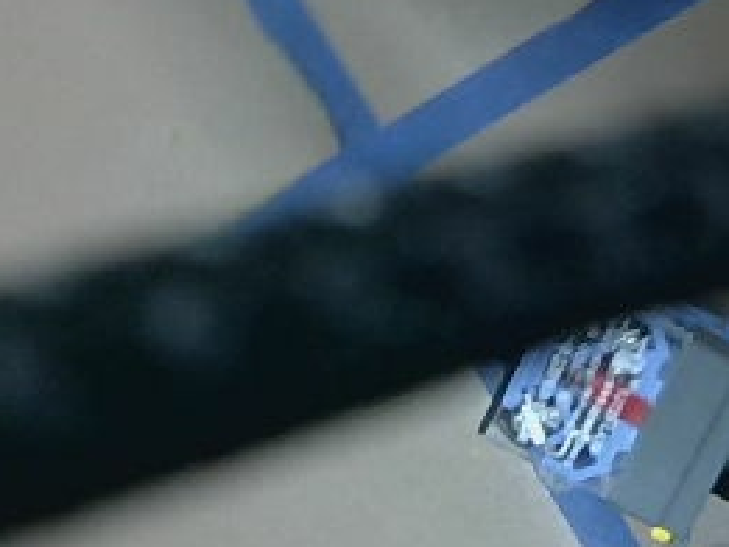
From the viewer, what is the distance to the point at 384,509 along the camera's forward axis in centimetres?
26.2

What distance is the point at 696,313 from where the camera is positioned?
217 mm

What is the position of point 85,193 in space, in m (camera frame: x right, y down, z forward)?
(-0.053, -0.016, 0.262)

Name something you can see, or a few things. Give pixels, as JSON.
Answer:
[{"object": "black cable", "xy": [523, 260]}]

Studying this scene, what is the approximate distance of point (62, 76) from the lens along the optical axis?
0.257 m

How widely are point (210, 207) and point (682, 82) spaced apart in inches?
3.66

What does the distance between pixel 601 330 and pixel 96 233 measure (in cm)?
10.5

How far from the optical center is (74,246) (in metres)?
0.265

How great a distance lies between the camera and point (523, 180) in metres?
0.236

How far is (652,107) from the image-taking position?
0.745 feet

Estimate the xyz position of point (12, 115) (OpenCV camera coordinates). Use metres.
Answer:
(-0.067, -0.031, 0.262)

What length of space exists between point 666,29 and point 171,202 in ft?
0.328

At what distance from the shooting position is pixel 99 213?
0.262m

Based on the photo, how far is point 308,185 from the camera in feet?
0.818

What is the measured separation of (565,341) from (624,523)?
0.054 metres
